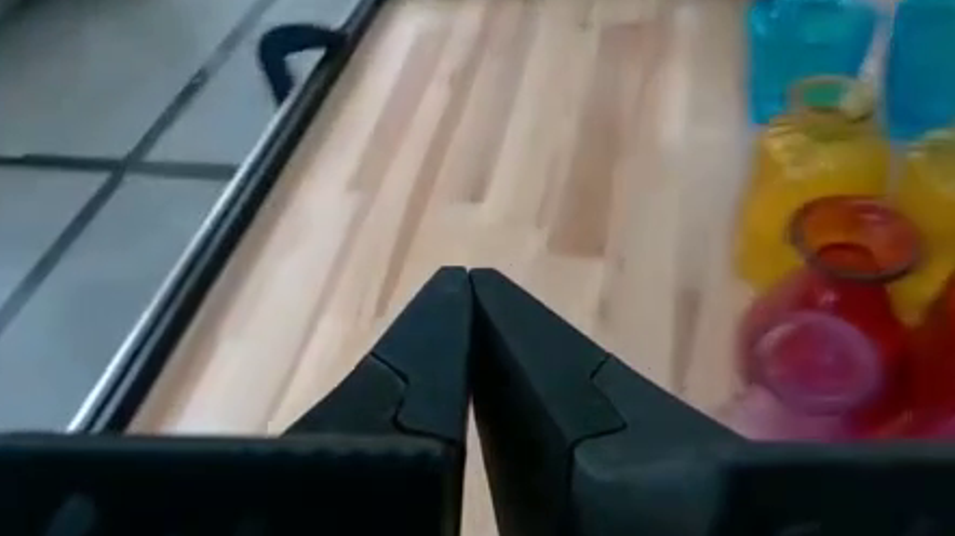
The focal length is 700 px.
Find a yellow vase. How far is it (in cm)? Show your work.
Position in the image: (822, 158)
Edge pixels: (739, 223), (873, 111)
Size in the image = √((873 − 739)² + (223 − 111)²) = 175 px
Physical size ≈ 8.0 cm
Distance from the camera = focal length × physical size / size in the image = 700 × 8.0 / 175 = 32.0 cm
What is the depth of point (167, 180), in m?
2.144
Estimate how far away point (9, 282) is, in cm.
195.0
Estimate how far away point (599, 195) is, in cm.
50.3
